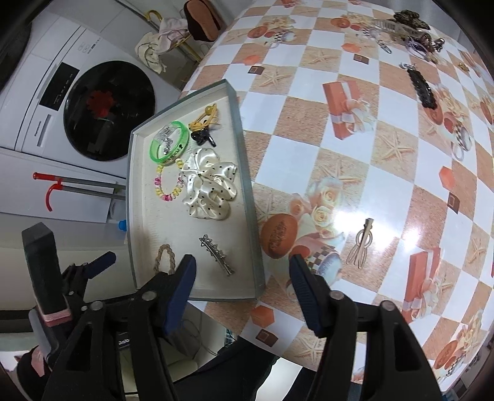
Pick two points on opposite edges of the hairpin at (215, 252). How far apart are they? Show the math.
Real size ≈ 6.2 cm
Opposite edges: (201, 237), (233, 272)
Size in pixels = √((233 - 201)² + (272 - 237)²) = 47 px
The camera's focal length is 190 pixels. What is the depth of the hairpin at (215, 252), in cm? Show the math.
Distance from the camera = focal length × real size / size in pixels = 190 × 6.2 / 47 = 25.1 cm
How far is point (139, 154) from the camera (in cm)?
31.4
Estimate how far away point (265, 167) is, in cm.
22.9
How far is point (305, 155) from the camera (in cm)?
21.0
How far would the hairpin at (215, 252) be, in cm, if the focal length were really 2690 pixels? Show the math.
Distance from the camera = focal length × real size / size in pixels = 2690 × 6.2 / 47 = 354.9 cm
